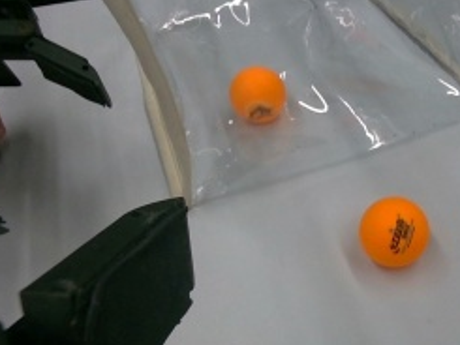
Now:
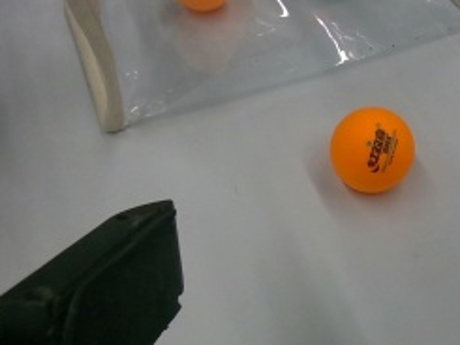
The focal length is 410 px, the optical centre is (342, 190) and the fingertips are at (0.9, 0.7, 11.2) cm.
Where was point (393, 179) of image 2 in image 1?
[412, 257]
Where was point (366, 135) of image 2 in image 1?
[389, 223]
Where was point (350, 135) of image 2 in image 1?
[375, 222]
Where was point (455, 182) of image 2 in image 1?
out of view
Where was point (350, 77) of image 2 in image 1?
[376, 162]
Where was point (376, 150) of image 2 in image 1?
[397, 236]
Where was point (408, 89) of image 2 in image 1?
[426, 172]
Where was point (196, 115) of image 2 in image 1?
[249, 196]
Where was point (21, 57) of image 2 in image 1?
[112, 145]
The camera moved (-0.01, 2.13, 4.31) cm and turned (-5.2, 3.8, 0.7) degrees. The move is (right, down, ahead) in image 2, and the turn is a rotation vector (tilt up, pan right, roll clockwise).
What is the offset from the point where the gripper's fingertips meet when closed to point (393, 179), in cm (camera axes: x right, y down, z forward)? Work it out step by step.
Same point in image 1: (412, 257)
Lens distortion: small
With the camera's turn undone = (412, 257) rotated by (5.2, -3.8, -0.7) degrees = (384, 218)
Disparity in y = 218 - 179 = 39 px
Pixels from centre = 218 - 190 = 28 px
Depth = (focal length * move down - pixels from centre * move ahead) / disparity = (410 * 2.13 - 28 * 4.31) / 39 = (873.3 - 120.68) / 39 = 752.62 / 39 = 19.3 cm
Right of the camera = (x - centre x) * depth / focal length = (393 - 342) * 19.3 / 410 = 2.4 cm
Down from the camera = (y - centre y) * depth / focal length = (179 - 190) * 19.3 / 410 = -0.5 cm
Offset = (right, down, depth) - fingertips = (2.4, -0.5, 19.3) - (0.9, 0.7, 11.2) = (1.5, -1.2, 8.1) cm
Between the fingers? no
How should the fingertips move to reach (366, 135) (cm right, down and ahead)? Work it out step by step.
Same point in image 1: (389, 223)
Lens distortion: small
With the camera's turn undone = (389, 223) rotated by (5.2, -3.8, -0.7) degrees = (362, 185)
Disparity in y = 185 - 135 = 50 px
Pixels from centre = 185 - 190 = -5 px
Depth = (focal length * move down - pixels from centre * move ahead) / disparity = (410 * 2.13 - (-5) * 4.31) / 50 = (873.3 - (-21.55)) / 50 = 894.85 / 50 = 17.9 cm
Right of the camera = (x - centre x) * depth / focal length = (366 - 342) * 17.9 / 410 = 1.0 cm
Down from the camera = (y - centre y) * depth / focal length = (135 - 190) * 17.9 / 410 = -2.4 cm
Offset = (right, down, depth) - fingertips = (1.0, -2.4, 17.9) - (0.9, 0.7, 11.2) = (0.1, -3.1, 6.7) cm
Between the fingers? no
